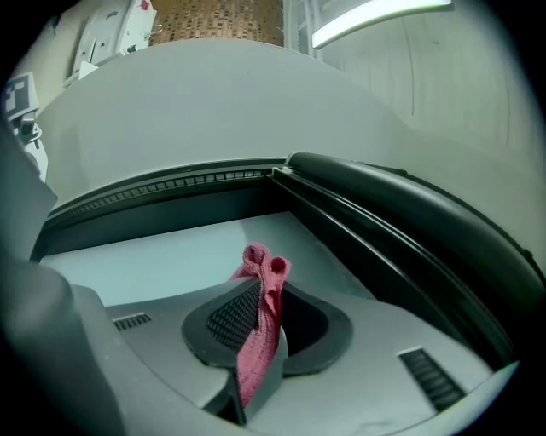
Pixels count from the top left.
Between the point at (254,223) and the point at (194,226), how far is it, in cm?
Estimated: 9.9cm.
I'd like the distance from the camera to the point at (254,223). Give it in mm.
It's roughly 210mm from the lens.
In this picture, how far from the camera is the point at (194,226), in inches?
About 7.5in from the camera.
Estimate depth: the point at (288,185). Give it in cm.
Looks like 16.6cm.
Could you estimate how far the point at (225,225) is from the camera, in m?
0.202m from the camera.
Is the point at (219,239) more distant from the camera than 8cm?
yes
